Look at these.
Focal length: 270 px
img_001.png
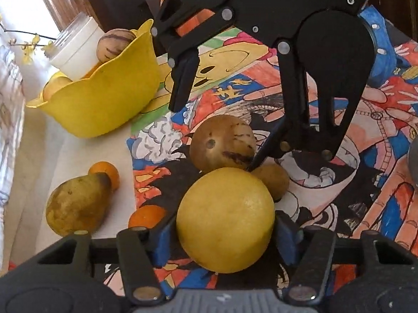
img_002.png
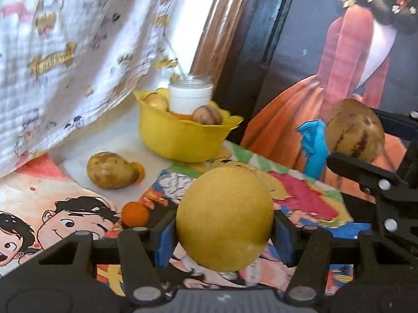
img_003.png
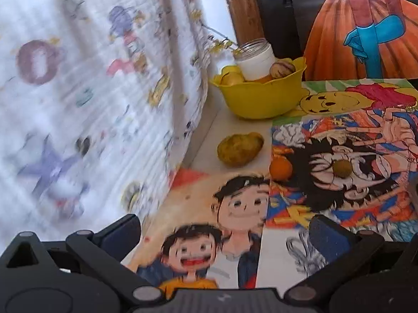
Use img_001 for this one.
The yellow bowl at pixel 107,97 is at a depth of 0.294 m.
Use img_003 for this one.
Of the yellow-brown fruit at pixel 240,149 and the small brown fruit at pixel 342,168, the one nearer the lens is the small brown fruit.
